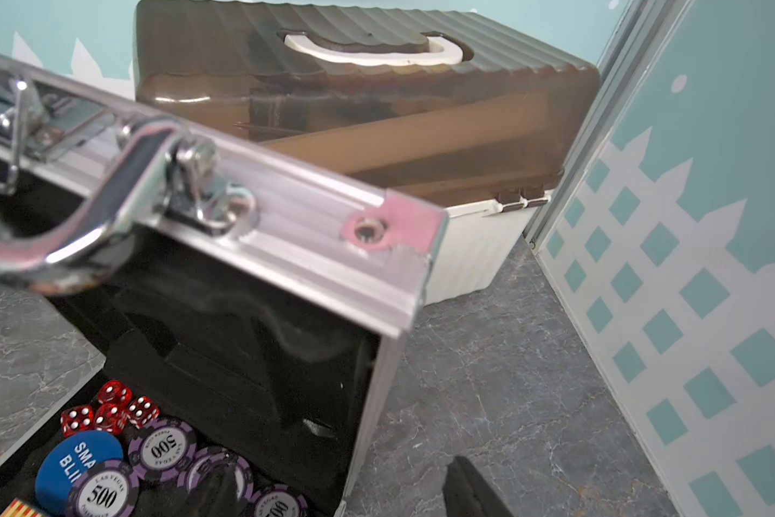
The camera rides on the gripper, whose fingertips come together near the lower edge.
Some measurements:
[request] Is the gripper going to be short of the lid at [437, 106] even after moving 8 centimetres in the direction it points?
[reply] Yes.
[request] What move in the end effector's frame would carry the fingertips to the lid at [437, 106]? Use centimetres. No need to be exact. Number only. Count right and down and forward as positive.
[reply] (6, -8, 20)
